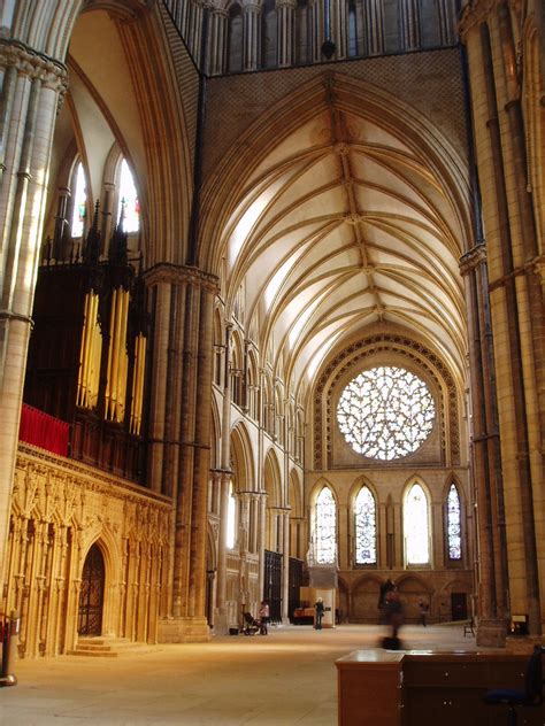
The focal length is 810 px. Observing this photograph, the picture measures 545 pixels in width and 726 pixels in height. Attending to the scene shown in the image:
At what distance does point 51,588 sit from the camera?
46.2 ft

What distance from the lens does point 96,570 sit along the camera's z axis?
16.6m

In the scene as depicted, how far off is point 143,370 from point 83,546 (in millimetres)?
5574

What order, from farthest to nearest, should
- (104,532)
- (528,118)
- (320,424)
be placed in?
(320,424)
(104,532)
(528,118)

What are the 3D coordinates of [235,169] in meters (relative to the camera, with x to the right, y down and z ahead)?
(-1.07, -5.54, 23.09)

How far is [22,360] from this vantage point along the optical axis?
40.0 ft

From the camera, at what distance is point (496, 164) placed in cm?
1384

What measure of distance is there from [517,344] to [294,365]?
26361 mm

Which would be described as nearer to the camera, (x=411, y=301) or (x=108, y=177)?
(x=108, y=177)

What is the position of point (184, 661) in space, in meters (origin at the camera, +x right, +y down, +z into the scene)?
(-1.45, 4.91, 13.28)

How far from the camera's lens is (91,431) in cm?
1720

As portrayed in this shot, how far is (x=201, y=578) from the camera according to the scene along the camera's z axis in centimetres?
2009

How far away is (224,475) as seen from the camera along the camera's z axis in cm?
2686

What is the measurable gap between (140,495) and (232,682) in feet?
28.8

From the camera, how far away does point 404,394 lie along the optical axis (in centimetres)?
4109

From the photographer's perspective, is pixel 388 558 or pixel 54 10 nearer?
pixel 54 10

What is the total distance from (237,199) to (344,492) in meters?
20.9

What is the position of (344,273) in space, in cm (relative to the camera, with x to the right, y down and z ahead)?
(312, -387, 3506)

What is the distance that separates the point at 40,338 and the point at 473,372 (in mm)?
10490

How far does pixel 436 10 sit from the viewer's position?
23391mm

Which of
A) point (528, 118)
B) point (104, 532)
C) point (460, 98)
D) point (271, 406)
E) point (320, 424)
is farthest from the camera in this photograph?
point (320, 424)

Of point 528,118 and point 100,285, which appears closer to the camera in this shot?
point 528,118

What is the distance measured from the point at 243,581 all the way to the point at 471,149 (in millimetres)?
16854
